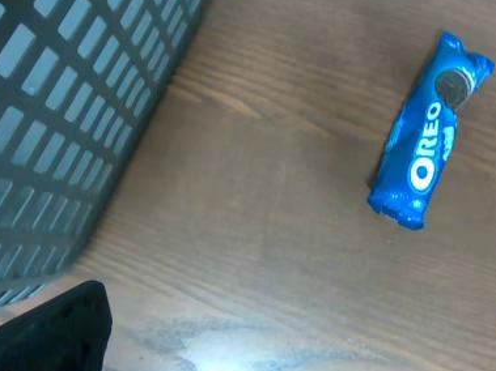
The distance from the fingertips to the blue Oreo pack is 308 mm.
